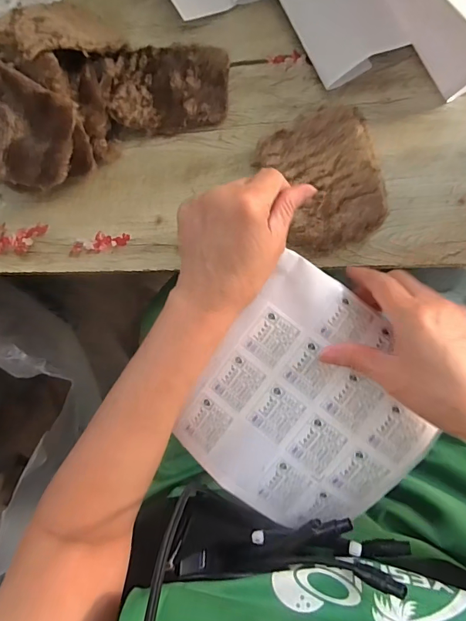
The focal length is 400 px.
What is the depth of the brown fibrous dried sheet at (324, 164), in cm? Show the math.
Edges: (299, 116), (356, 243)
Actual size: about 13.3 cm
Size in the image = sqrt((356 - 299)^2 + (243 - 116)^2) = 139 px
Distance = focal length * actual size / size in the image = 400 * 13.3 / 139 = 38.3 cm
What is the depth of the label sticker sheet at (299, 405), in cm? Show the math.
Edges: (381, 314), (248, 505)
Actual size: about 18.8 cm
Size in the image = sqrt((381 - 248)^2 + (505 - 314)^2) = 233 px
Distance = focal length * actual size / size in the image = 400 * 18.8 / 233 = 32.3 cm
